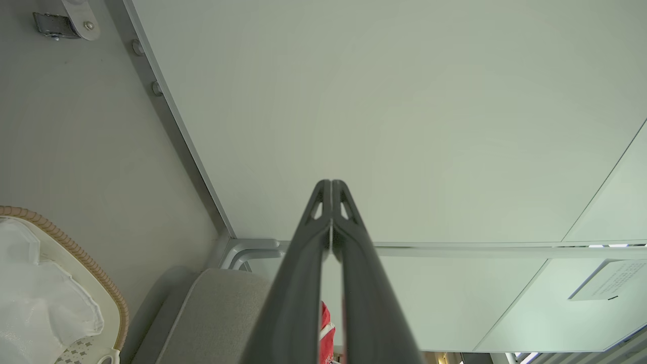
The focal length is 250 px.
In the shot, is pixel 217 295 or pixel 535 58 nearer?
pixel 535 58

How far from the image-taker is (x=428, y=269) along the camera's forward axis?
959 mm

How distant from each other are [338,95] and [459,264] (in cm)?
79.1

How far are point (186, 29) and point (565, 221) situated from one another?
1183 mm

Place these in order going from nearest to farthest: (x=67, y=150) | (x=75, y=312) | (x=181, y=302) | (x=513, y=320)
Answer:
(x=75, y=312), (x=67, y=150), (x=181, y=302), (x=513, y=320)

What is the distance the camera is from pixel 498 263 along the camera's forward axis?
0.897m

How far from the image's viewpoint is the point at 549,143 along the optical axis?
0.591 metres

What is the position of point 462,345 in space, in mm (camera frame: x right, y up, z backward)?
(813, -1020, -1405)

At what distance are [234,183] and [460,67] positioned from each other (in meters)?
0.672

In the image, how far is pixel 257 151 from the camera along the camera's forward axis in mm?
689

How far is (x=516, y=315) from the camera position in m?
1.136

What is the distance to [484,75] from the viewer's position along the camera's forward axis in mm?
512

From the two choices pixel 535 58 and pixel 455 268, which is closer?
pixel 535 58

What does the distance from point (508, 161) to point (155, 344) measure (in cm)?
96.4

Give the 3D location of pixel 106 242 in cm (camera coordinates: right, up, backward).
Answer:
(-47.4, -15.1, -50.9)

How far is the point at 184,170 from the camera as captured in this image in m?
0.775

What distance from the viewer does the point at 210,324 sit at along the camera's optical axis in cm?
54.6
